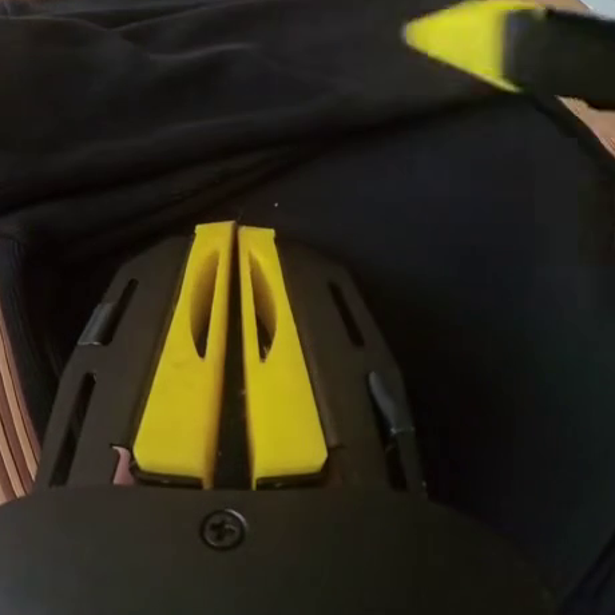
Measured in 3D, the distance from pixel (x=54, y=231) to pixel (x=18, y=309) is 3.9 centimeters.
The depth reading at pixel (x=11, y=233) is 12.7 centimeters.
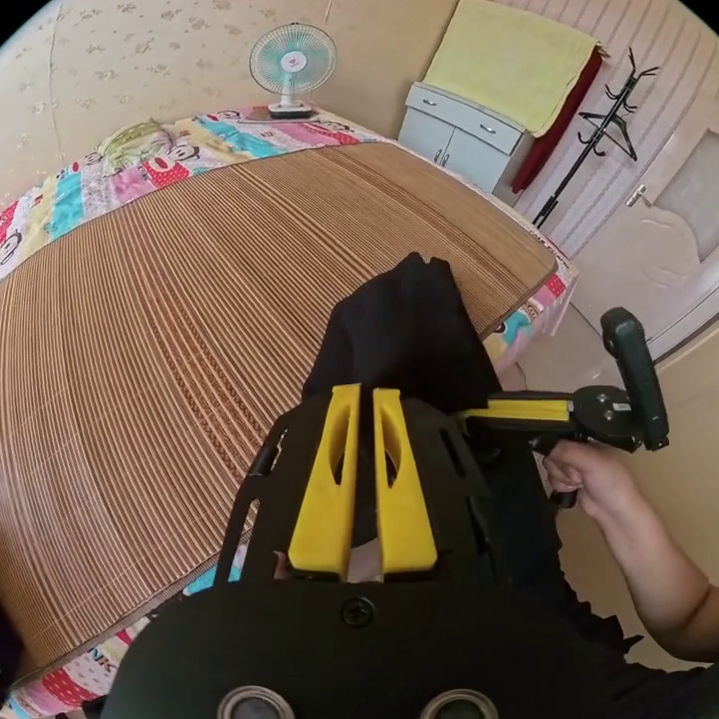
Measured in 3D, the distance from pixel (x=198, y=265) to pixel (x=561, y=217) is 282.3 centimeters.
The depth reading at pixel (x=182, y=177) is 73.3 centimeters.
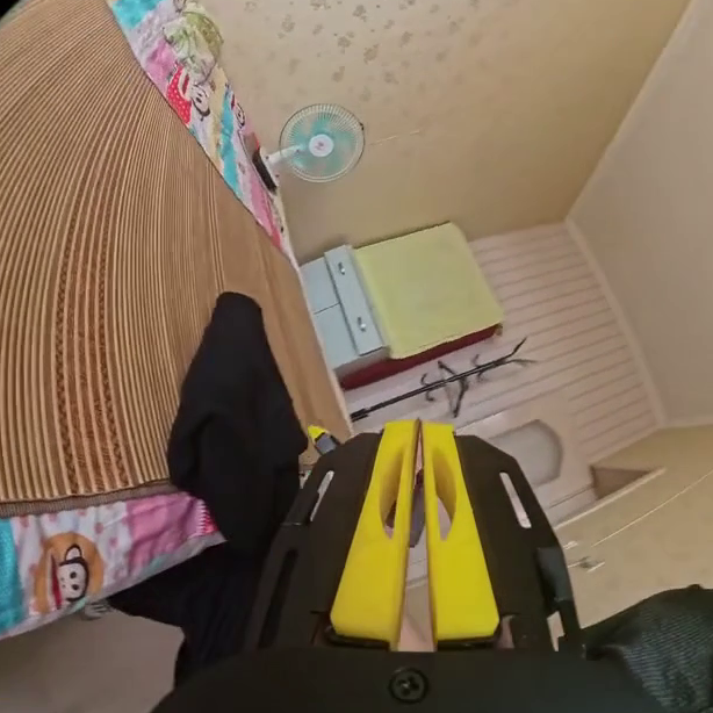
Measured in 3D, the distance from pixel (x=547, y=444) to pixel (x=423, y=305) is 177.6 centimeters.
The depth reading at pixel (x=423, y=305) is 284.7 centimeters.
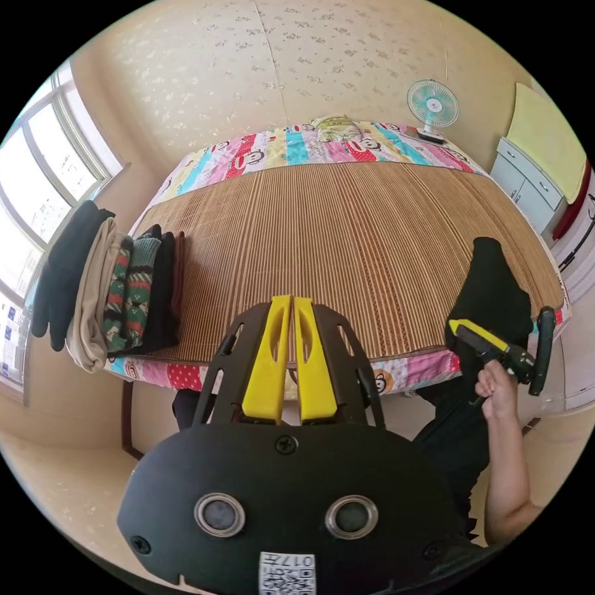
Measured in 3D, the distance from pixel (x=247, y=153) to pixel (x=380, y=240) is 118.9 centimeters.
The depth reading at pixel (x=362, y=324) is 45.4 centimeters.
